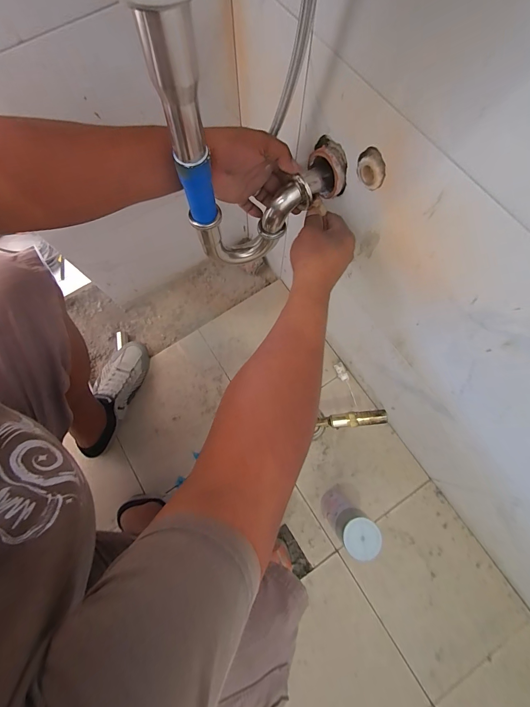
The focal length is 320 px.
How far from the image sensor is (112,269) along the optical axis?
2.250ft

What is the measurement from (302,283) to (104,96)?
0.360 meters

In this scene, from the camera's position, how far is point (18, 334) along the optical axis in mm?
404

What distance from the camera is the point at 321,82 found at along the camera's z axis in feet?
1.081

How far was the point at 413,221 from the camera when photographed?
345 millimetres

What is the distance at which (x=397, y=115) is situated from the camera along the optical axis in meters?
0.280

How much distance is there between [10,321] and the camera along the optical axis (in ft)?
1.298

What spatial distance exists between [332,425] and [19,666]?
17.98 inches

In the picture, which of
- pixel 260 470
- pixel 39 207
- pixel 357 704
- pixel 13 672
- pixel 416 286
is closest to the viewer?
pixel 13 672

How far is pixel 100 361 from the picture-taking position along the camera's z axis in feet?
2.686

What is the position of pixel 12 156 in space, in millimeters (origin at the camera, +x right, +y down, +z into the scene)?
(-230, -181, 262)

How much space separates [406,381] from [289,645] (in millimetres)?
411

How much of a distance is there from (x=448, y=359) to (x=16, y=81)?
632mm

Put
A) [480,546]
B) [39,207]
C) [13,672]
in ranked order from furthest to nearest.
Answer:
[480,546], [39,207], [13,672]

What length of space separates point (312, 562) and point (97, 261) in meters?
0.790

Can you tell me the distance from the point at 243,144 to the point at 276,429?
0.309 meters

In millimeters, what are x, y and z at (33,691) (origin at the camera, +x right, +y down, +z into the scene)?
(-101, 145, 147)

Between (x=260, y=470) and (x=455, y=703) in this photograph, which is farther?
(x=455, y=703)

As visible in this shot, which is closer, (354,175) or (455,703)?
(354,175)

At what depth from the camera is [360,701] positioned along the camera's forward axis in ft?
2.198

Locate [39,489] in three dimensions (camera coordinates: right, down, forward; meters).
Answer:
(-0.204, 0.119, 0.288)

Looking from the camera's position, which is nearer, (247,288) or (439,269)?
(439,269)

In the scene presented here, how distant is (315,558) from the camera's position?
732 mm
